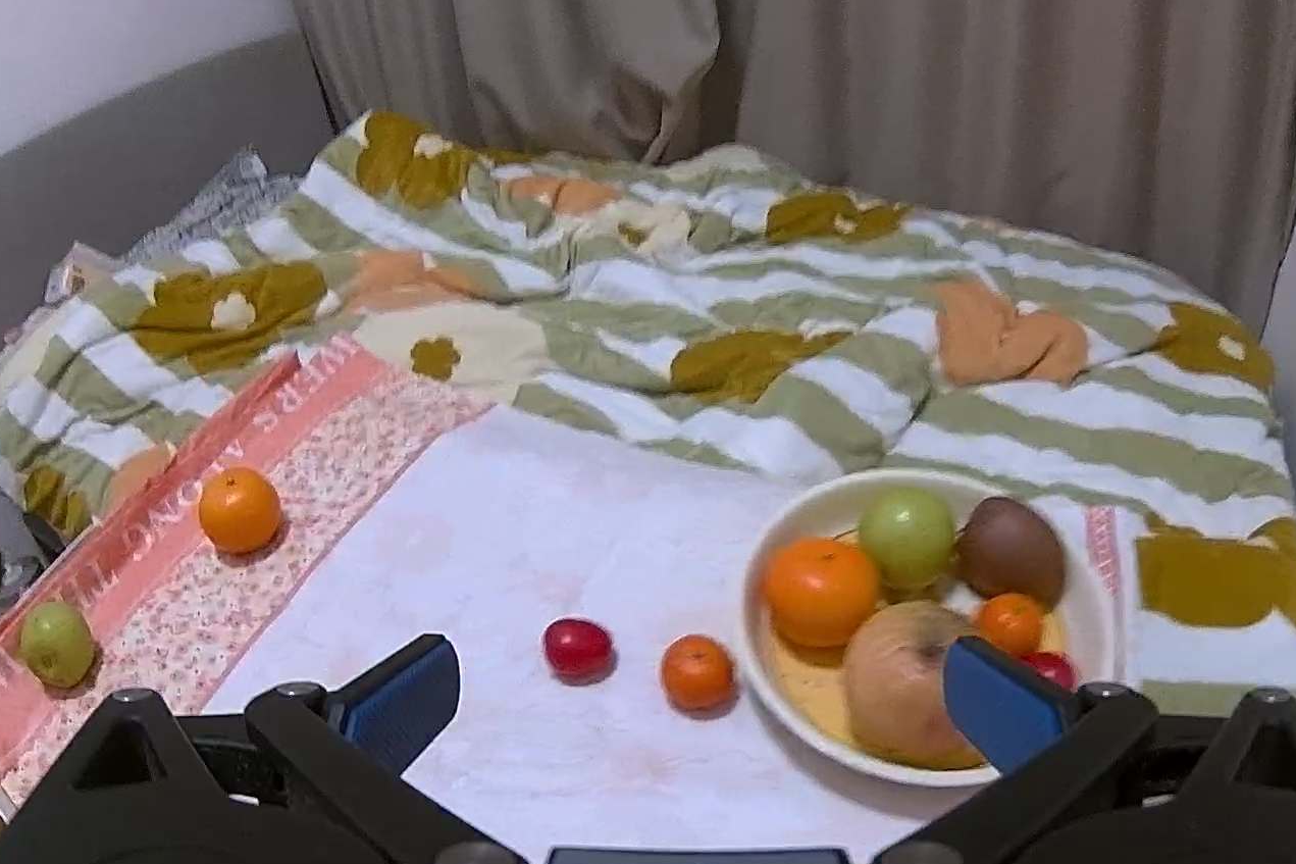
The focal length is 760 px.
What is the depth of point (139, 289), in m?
0.93
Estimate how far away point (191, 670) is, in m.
0.37
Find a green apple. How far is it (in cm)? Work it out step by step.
Position in the image: (910, 531)
Edge pixels: (882, 493), (937, 575)
Size in the image = √((937 - 882)² + (575 - 493)²) = 99 px
Physical size ≈ 5.3 cm
Depth = focal length · physical size / size in the image = 760 · 5.3 / 99 = 40.7 cm
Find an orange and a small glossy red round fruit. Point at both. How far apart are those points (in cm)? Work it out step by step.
Orange: pixel (819, 588), depth ≈ 35.9 cm
Small glossy red round fruit: pixel (575, 647), depth ≈ 36.7 cm
Offset in the image plane ≈ 12.3 cm
Depth offset = 36.7 - 35.9 = 0.8 cm
Total distance = √(offset in the image plane² + depth offset²) = √(12.3² + 0.8²) = 12.3 cm
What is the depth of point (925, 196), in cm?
140.6
